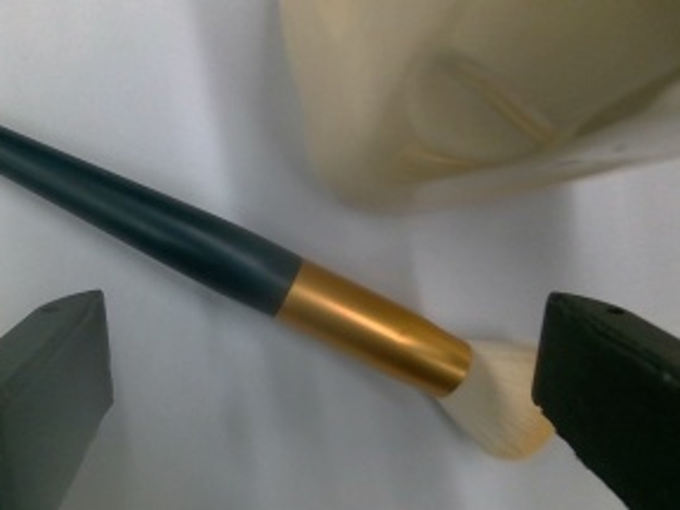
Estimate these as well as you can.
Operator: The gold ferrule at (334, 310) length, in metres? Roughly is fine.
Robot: 0.05
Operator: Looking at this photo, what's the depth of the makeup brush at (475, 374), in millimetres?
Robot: 120
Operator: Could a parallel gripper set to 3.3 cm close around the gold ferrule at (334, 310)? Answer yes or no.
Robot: Yes.
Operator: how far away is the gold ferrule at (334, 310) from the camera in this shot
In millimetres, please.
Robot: 121
